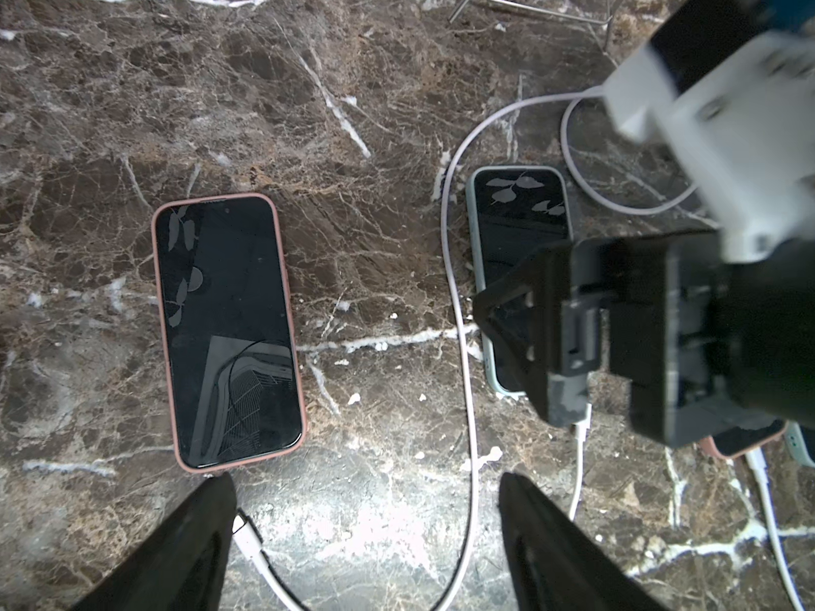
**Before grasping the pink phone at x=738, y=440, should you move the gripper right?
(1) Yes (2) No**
(1)

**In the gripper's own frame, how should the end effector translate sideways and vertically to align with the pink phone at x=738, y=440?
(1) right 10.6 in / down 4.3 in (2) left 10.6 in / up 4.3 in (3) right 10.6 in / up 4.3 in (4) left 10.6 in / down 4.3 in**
(1)

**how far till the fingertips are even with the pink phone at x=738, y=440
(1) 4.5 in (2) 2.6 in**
(1)

